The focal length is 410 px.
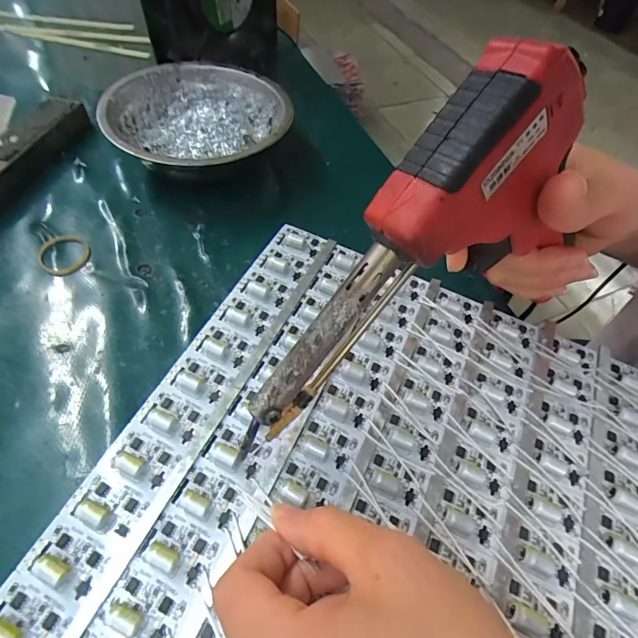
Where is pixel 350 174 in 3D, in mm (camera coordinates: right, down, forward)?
(25, -112, 319)

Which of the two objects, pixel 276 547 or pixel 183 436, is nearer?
pixel 276 547

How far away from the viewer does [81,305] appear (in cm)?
23.7

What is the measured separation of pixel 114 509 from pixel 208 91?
1.024 feet

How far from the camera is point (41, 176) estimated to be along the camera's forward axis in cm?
29.1

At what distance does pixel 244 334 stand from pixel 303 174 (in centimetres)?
15.6

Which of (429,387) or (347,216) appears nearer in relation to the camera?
(429,387)

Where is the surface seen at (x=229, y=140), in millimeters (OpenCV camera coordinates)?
(-66, -132, 304)

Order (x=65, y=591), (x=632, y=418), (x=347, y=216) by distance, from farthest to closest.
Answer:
(x=347, y=216), (x=632, y=418), (x=65, y=591)

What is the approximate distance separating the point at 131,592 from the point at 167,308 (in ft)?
0.458

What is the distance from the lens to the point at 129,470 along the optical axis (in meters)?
0.181

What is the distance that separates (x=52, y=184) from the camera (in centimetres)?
29.2

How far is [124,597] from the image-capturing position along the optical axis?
0.529 ft

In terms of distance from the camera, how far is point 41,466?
186 millimetres

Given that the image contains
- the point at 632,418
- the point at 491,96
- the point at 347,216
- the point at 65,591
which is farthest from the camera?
the point at 347,216

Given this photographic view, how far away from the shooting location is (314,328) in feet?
0.521

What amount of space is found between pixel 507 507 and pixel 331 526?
9.6cm

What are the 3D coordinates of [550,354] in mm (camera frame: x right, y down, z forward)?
(132, 20, 234)

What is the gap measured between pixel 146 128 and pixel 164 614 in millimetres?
315

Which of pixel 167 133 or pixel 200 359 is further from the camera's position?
pixel 167 133

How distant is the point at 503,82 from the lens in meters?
0.136

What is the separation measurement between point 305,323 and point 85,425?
0.400 ft

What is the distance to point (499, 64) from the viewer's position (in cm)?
13.9
